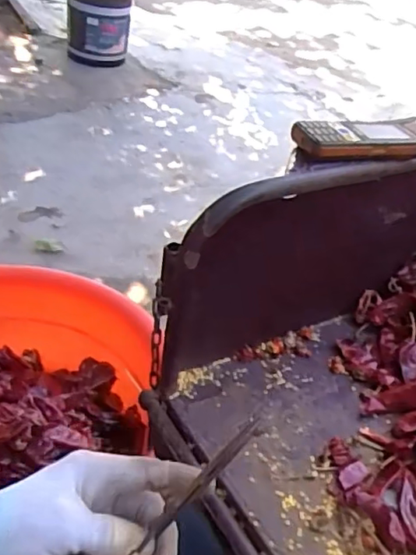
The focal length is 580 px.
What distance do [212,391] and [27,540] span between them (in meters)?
0.276

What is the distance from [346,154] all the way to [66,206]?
47.42 inches

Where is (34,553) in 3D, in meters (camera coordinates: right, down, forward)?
(-0.102, 0.163, 0.350)

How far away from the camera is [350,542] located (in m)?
0.482

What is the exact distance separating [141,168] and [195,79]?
2.996 feet

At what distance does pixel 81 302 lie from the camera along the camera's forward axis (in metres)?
1.046

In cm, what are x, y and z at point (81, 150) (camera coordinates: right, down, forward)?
(-43.1, -43.6, 195.9)

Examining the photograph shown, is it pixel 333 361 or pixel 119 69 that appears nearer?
pixel 333 361

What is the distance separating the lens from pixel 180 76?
2.519m

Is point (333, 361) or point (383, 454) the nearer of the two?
point (383, 454)

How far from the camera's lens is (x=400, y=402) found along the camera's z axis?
1.975ft

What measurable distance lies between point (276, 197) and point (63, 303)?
64.1 cm

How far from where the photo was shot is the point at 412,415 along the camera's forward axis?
593mm

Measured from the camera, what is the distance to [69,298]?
104.6 cm

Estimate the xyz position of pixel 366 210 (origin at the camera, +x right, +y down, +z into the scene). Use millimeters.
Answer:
(175, -75, 628)

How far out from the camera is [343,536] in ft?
1.595

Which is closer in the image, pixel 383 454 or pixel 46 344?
pixel 383 454

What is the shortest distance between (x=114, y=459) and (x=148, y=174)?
5.025 feet

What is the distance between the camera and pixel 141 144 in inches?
78.82

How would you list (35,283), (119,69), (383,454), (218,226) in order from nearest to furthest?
(218,226)
(383,454)
(35,283)
(119,69)

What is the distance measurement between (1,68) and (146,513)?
2273 mm

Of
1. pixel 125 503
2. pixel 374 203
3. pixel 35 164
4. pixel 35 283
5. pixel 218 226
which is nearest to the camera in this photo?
pixel 125 503

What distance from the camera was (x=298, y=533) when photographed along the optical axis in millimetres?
487
